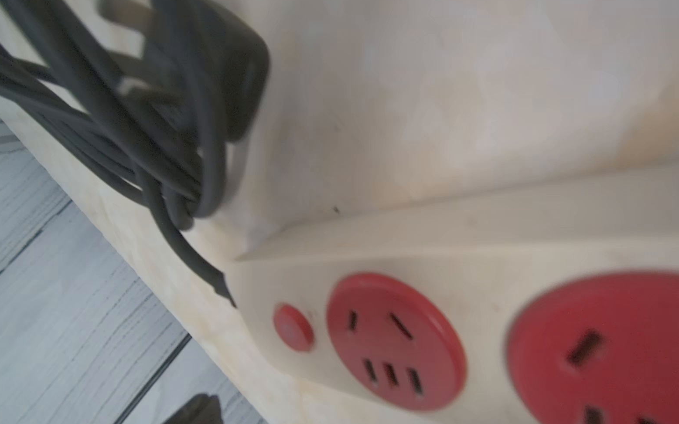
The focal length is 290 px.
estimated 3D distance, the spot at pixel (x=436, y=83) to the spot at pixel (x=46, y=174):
41.3 cm
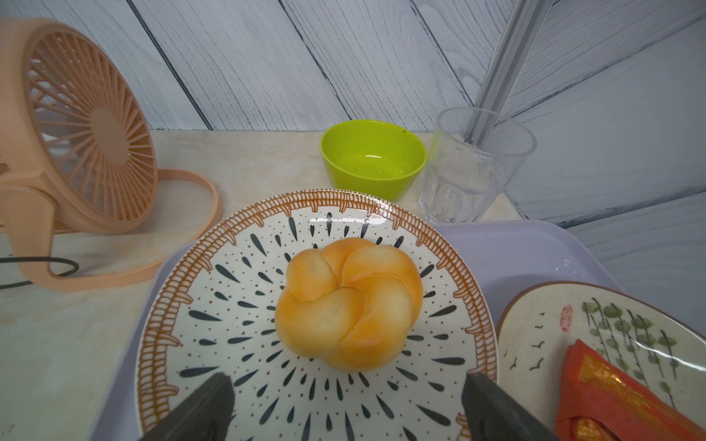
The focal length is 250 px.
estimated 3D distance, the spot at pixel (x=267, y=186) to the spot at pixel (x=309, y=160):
6.9 cm
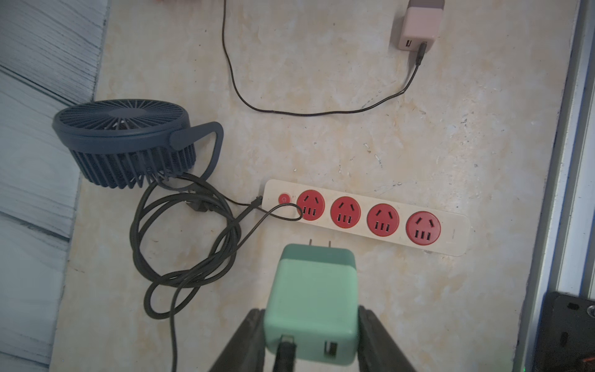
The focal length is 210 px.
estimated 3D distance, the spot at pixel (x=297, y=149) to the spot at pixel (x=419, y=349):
28.9 cm
